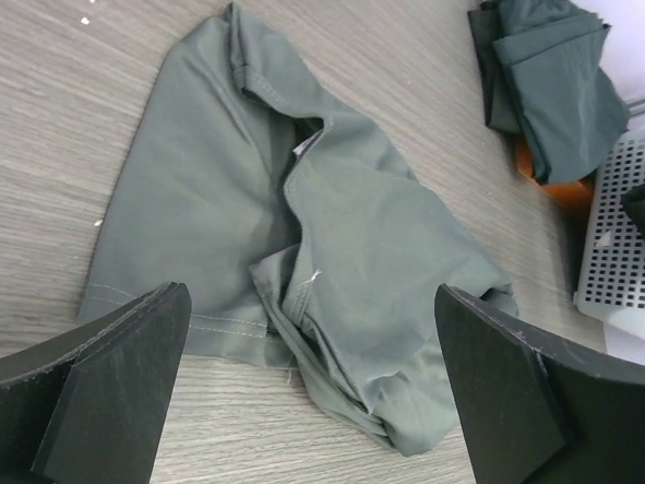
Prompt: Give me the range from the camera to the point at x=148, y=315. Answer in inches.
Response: 4.5

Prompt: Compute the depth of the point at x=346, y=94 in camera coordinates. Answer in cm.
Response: 34.7

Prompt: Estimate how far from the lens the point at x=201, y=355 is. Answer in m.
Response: 0.218

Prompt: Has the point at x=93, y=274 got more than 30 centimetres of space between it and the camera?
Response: no

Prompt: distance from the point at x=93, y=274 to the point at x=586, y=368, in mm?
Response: 187

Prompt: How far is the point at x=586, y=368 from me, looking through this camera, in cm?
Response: 7.3

